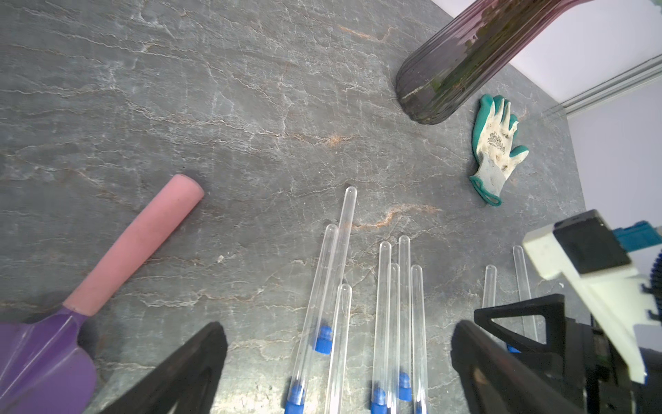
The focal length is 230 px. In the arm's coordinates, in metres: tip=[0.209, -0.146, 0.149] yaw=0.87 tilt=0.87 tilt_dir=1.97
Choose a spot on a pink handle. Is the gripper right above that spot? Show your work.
Pink handle: at (136, 247)
Going straight down, the gripper lands at: (264, 303)
Gap right in the image ≈ -0.095 m
Gap up in the image ≈ 0.039 m
Image right, in the arm's axes = (cos(yaw), sin(yaw)) = (cos(0.87), sin(0.87)) = (0.645, 0.764)
Image up, in the arm's axes = (-sin(yaw), cos(yaw)) = (-0.764, 0.645)
Move = gap right * image right + gap up * image up = -0.095 * (0.645, 0.764) + 0.039 * (-0.764, 0.645) = (-0.091, -0.047) m
Target = tip + move = (0.209, -0.146) + (-0.091, -0.047) = (0.118, -0.193) m
Distance to move = sqrt((-0.091)^2 + (-0.047)^2) = 0.102 m
Lined up (within 0.02 m)? 0.102 >= 0.02, so no
